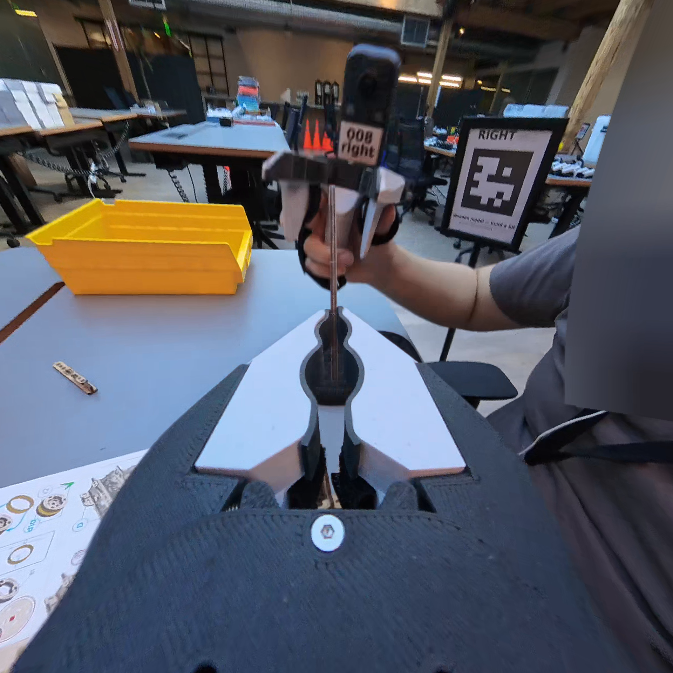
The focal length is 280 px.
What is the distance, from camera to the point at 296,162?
0.575 ft

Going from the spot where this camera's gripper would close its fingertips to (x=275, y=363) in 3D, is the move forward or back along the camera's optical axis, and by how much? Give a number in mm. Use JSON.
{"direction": "back", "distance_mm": 56}

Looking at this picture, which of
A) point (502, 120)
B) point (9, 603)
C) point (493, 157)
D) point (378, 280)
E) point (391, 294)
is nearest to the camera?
point (9, 603)

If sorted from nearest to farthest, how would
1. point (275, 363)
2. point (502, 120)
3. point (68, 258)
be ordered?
point (275, 363)
point (68, 258)
point (502, 120)

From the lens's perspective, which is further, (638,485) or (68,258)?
(68,258)

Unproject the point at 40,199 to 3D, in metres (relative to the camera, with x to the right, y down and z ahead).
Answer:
(-3.236, -1.493, 3.087)

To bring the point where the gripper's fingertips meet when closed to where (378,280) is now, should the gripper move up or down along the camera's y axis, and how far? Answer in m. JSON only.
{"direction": "up", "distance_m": 0.058}

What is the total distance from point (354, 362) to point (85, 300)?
0.569 meters

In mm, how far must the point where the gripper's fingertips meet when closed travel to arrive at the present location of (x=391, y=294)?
259

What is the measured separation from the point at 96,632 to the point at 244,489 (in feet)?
0.087

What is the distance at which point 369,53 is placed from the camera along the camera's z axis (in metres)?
0.222

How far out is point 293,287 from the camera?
562mm

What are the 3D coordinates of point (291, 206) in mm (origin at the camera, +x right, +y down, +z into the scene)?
(-33, -93, 202)

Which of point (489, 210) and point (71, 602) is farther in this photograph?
point (489, 210)

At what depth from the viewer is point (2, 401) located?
315 mm

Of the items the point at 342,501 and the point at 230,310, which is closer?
the point at 342,501

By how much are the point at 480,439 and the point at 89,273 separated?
59.2 cm

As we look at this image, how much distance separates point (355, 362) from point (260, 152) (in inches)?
65.00

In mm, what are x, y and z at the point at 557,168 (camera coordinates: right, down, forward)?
(1640, -1248, 2092)

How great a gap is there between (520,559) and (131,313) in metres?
0.550

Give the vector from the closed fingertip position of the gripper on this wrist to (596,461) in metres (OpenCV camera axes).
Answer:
(0.224, 0.122, 0.091)

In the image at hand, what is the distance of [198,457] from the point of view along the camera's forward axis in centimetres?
6.7

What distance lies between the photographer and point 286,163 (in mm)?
163

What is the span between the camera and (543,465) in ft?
0.954

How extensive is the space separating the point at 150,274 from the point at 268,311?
0.202 meters

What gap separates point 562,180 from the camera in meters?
1.923

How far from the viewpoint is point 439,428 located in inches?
2.89
